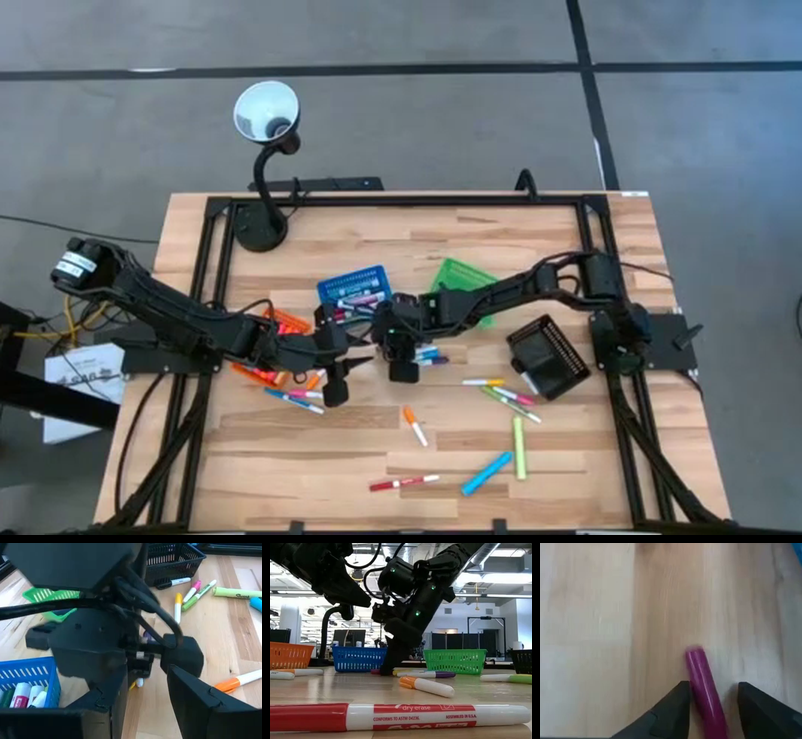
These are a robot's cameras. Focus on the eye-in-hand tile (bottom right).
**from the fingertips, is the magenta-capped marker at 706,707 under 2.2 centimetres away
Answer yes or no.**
yes

